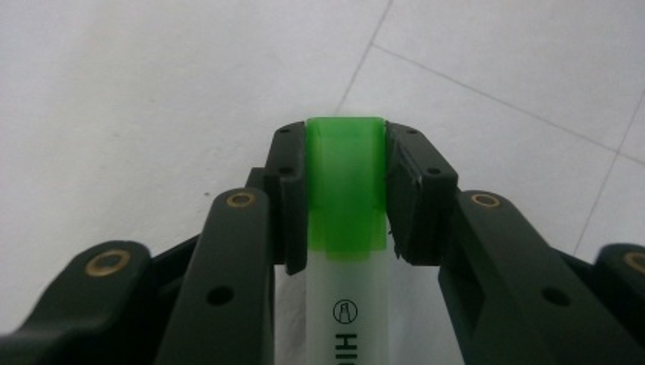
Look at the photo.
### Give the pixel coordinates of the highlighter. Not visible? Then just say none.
(344,183)

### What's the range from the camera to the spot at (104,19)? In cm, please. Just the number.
12.6

